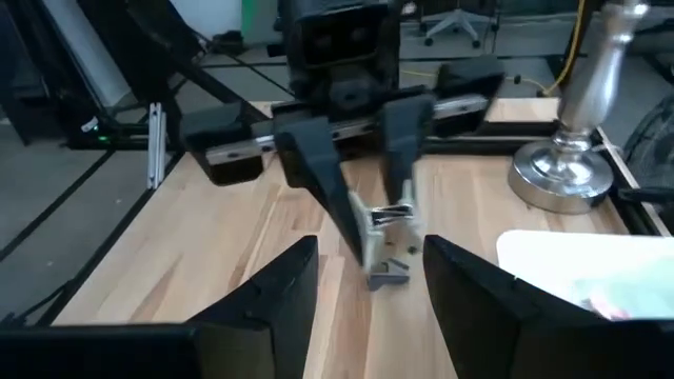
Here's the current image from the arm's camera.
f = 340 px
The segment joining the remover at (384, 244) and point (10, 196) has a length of 111.1 in.
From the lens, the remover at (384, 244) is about 6.6 in away.
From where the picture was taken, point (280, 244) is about 19.2 in away.
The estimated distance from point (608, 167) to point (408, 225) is 18.5 in.
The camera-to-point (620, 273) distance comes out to 14.6 in.
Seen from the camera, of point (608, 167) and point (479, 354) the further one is point (608, 167).
